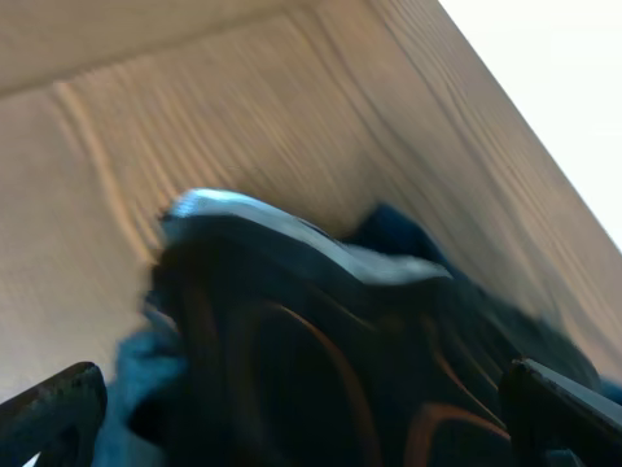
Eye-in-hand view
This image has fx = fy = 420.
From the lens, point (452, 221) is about 33.8 centimetres away.
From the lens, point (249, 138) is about 30.9 centimetres away.
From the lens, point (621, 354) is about 34.6 centimetres away.
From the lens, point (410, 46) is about 38.5 centimetres away.
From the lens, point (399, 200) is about 33.0 centimetres away.
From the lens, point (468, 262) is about 33.0 centimetres away.
